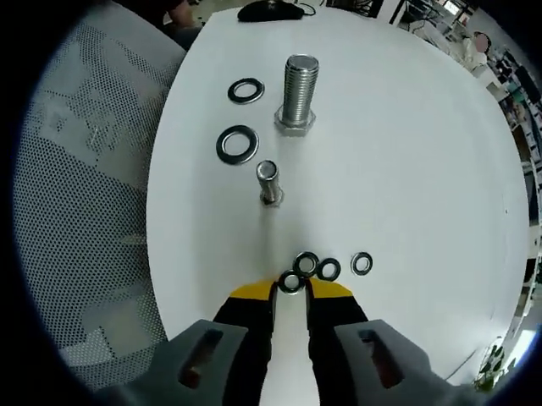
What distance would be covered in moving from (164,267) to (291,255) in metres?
0.109

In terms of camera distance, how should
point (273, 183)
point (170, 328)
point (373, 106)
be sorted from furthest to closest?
1. point (373, 106)
2. point (170, 328)
3. point (273, 183)

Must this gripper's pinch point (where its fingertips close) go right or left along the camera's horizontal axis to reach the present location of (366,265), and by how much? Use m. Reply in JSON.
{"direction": "right", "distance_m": 0.055}

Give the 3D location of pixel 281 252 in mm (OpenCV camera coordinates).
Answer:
(-1, 37, 126)

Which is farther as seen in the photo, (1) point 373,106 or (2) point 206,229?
(1) point 373,106

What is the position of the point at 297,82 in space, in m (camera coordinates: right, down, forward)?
(0.008, -0.068, 0.086)

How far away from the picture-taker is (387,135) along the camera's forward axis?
0.475ft

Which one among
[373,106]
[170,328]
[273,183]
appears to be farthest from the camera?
[373,106]

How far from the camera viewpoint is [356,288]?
123 millimetres

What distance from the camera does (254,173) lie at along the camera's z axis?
134 millimetres

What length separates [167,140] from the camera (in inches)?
5.45

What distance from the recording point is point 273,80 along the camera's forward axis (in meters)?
0.151

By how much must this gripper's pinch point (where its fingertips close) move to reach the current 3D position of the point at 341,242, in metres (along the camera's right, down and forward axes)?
(0.033, -0.024, 0.001)

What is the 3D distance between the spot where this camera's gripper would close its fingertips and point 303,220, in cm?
4.2

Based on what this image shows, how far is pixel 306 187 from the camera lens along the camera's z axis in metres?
0.134

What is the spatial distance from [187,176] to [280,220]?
0.280 feet

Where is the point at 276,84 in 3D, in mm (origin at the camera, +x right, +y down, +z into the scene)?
(-7, -116, 150)

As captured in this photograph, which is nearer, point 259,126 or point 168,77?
point 259,126

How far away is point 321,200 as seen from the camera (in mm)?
133

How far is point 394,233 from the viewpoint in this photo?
0.428 feet

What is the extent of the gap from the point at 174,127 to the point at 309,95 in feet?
0.429

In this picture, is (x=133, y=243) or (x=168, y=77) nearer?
(x=133, y=243)

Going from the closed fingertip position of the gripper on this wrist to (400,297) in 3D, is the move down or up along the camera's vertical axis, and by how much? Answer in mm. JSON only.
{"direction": "down", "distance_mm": 34}

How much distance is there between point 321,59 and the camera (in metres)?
0.160

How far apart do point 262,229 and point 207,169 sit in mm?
66

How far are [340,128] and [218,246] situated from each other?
0.141 meters

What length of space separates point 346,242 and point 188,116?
18.2 centimetres
